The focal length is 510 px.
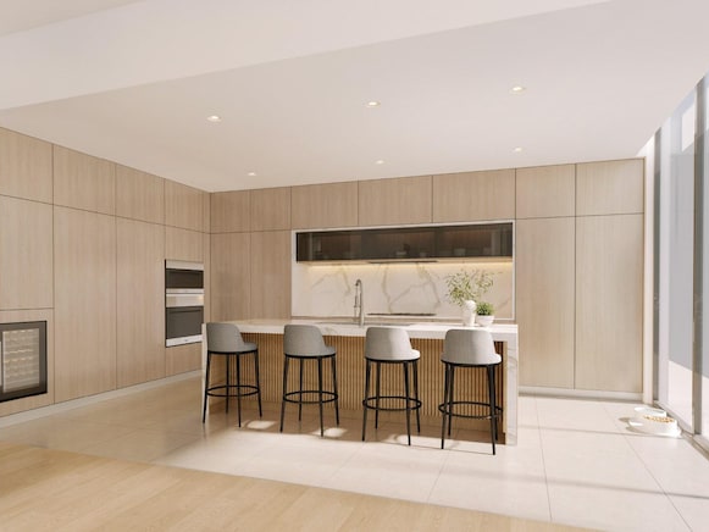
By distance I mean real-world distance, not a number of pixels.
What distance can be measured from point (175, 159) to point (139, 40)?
2103 millimetres

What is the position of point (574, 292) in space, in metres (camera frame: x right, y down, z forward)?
(2.48, 0.30, 5.80)

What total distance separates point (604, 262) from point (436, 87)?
3.30 metres

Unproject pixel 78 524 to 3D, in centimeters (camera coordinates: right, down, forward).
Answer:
(-142, 133, 258)

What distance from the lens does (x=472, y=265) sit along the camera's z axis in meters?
6.31

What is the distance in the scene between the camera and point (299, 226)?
6893 millimetres

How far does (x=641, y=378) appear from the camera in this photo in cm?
557

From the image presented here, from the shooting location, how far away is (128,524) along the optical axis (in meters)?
2.59

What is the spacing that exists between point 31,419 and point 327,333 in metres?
2.91

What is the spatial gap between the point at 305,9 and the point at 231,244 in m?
4.57

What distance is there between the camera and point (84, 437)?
410 cm

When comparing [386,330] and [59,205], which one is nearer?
[386,330]

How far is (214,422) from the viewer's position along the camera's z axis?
4.54m

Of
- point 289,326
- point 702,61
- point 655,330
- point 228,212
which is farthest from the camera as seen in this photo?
point 228,212

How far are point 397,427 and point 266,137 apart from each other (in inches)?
114

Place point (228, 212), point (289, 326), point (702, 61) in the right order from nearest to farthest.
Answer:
point (702, 61) → point (289, 326) → point (228, 212)

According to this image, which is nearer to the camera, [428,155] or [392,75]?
[392,75]

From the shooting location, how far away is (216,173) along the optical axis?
6.22m

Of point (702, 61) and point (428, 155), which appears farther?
point (428, 155)

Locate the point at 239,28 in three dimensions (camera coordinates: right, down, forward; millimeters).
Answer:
(-741, -1533, 3259)

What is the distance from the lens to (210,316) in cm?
718

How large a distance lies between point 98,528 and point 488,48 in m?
3.38

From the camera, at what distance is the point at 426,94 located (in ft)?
12.2
